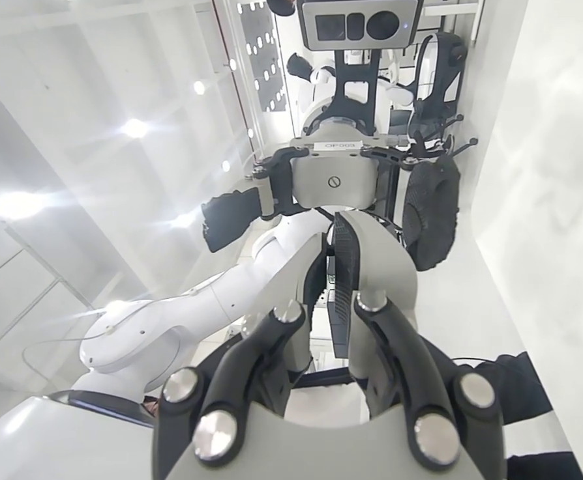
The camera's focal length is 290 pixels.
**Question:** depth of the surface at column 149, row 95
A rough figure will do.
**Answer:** 13 ft

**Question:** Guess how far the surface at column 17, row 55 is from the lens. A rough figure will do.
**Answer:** 10 ft

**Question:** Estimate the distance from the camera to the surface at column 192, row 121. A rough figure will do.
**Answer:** 16 ft

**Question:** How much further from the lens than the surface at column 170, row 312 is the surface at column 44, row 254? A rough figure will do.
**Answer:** 11 ft

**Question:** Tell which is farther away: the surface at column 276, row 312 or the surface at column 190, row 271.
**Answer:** the surface at column 190, row 271

